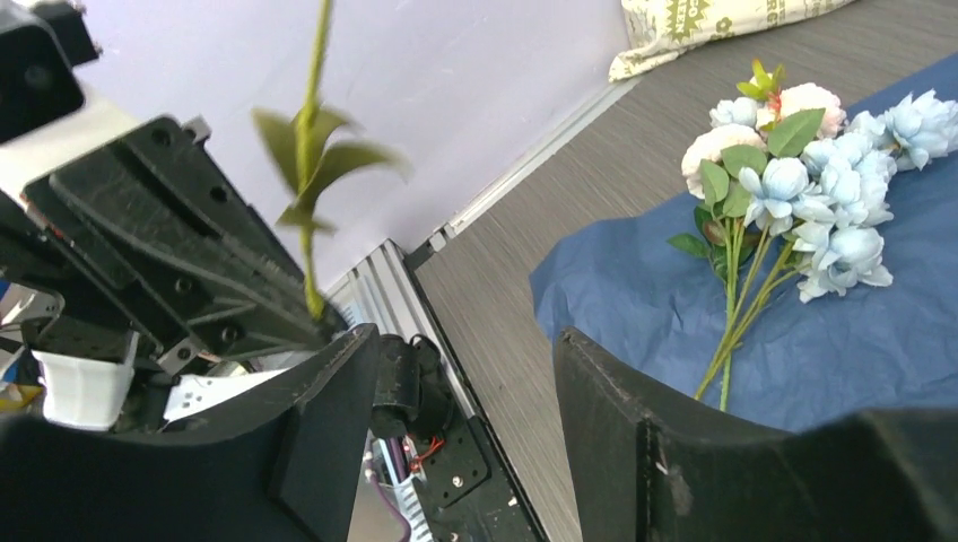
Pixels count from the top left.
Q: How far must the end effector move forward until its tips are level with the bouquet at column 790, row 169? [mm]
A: 243 millimetres forward.
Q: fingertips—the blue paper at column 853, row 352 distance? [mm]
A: 390 millimetres away.
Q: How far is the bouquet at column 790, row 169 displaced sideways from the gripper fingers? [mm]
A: From here, 266 millimetres right.
